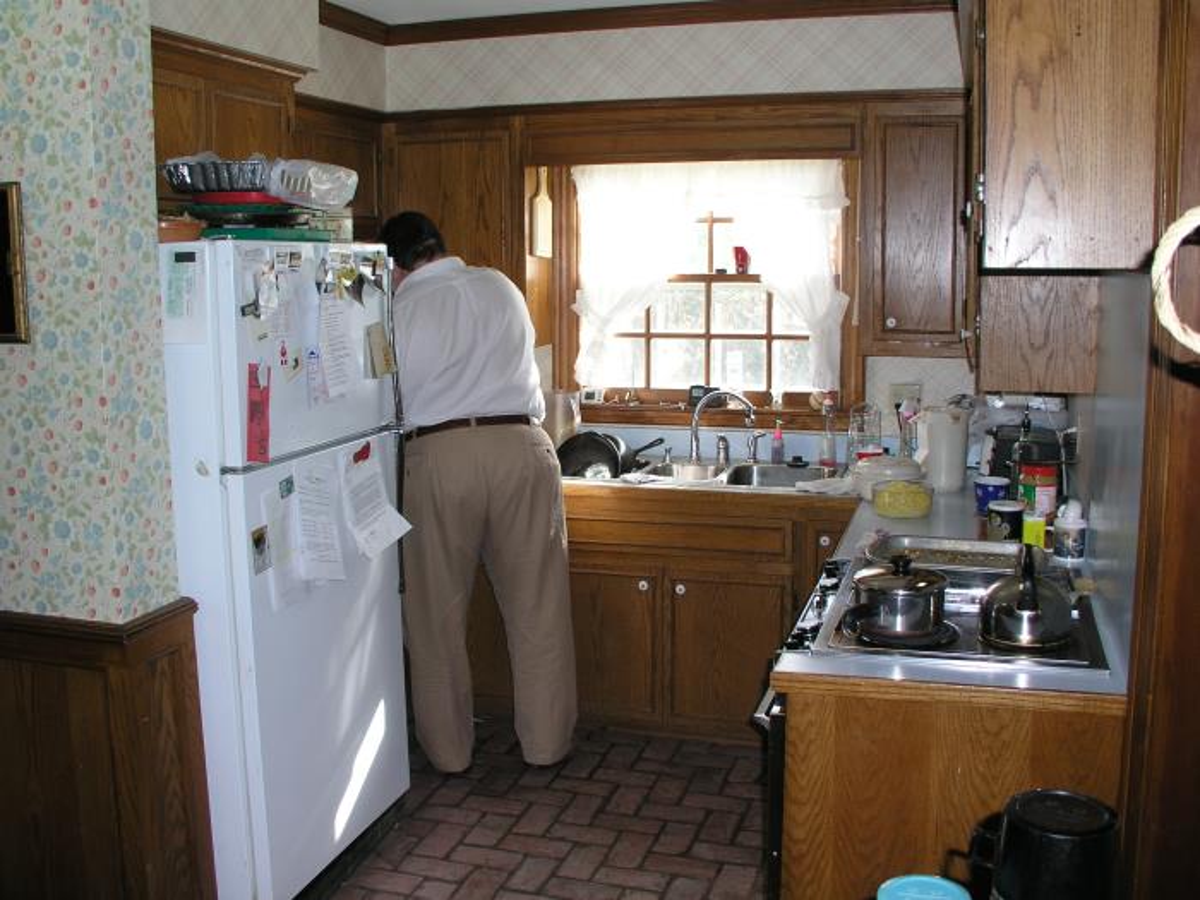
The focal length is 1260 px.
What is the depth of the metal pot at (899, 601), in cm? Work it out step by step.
Edges: (853, 588), (946, 588)
Actual span: about 16.9 cm
Span in the image = 946 - 853 = 93 px
Distance = focal length * actual span / span in the image = 1260 * 16.9 / 93 = 229.0 cm
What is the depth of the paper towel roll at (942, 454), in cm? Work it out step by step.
Edges: (945, 405), (938, 494)
Actual span: about 26.0 cm
Span in the image = sqrt((945 - 938)^2 + (494 - 405)^2) = 89 px
Distance = focal length * actual span / span in the image = 1260 * 26.0 / 89 = 368.1 cm
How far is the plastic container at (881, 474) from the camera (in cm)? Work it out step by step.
Edges: (853, 490), (918, 464)
Actual span: about 20.4 cm
Span in the image = sqrt((918 - 853)^2 + (490 - 464)^2) = 70 px
Distance = focal length * actual span / span in the image = 1260 * 20.4 / 70 = 367.2 cm
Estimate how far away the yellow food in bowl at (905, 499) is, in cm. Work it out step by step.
Edges: (871, 498), (932, 500)
Actual span: about 16.3 cm
Span in the image = sqrt((932 - 871)^2 + (500 - 498)^2) = 61 px
Distance = focal length * actual span / span in the image = 1260 * 16.3 / 61 = 336.7 cm
